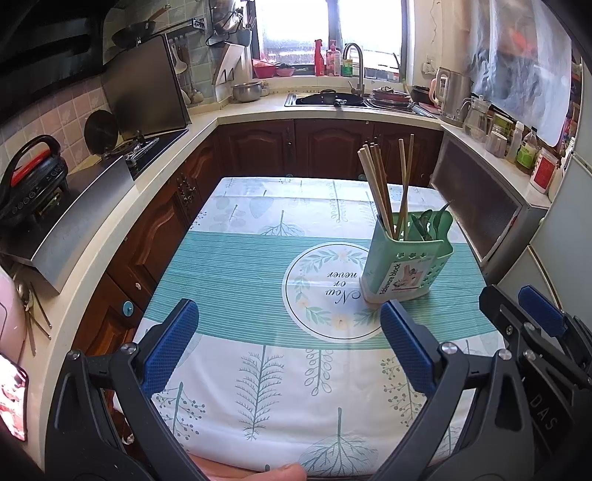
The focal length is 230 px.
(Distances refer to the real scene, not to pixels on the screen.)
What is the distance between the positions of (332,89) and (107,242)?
1.42 metres

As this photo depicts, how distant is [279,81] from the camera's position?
1.21 metres

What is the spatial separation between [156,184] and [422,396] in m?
0.71

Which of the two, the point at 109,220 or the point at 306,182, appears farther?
the point at 306,182

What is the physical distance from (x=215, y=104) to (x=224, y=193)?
70.3cm

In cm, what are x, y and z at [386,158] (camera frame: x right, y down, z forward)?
(46.1, -36.3, 100.1)

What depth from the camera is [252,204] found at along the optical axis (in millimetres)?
552

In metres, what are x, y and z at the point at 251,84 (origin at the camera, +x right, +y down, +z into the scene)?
(-0.219, -0.803, 1.033)

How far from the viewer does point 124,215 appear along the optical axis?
1.287 ft

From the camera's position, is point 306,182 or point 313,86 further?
point 313,86

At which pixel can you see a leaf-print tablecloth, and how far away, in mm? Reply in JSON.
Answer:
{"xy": [237, 281], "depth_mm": 390}

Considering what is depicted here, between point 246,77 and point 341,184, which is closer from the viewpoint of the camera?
point 341,184

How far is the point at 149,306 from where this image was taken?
0.35 m

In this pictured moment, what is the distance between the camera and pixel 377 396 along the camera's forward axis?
0.770ft

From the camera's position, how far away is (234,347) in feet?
0.99

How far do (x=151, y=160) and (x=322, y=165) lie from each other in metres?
0.76

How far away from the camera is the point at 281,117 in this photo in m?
0.90

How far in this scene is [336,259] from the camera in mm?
420
